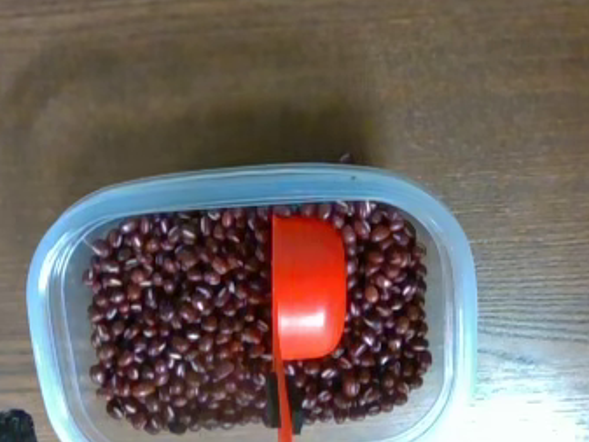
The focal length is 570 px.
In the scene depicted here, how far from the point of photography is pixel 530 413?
28.7cm

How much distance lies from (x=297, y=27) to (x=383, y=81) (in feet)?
0.150

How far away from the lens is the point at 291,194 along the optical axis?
0.198m

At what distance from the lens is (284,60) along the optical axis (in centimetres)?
26.1

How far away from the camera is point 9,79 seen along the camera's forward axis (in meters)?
0.264

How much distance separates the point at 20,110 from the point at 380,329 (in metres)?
0.190

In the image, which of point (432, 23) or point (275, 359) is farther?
point (432, 23)

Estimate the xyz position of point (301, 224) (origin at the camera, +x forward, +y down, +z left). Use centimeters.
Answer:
(21.3, 0.1, -0.3)

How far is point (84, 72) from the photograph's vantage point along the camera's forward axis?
0.863 ft

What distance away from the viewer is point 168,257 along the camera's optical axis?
0.227 m

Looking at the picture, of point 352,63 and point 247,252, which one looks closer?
point 247,252

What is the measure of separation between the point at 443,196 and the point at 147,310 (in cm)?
14.4

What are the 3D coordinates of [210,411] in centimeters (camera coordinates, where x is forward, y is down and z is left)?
(23.2, 7.8, 3.4)

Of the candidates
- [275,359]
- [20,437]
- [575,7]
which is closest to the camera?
[20,437]

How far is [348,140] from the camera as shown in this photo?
266 mm

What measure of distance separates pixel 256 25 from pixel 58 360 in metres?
0.163

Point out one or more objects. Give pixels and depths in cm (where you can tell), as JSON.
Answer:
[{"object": "orange-red scoop", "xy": [306, 283], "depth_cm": 20.6}, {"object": "reddish-brown beans", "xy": [168, 327], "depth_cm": 22.9}, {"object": "clear tub", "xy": [63, 275]}]

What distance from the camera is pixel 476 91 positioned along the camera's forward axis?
0.857ft
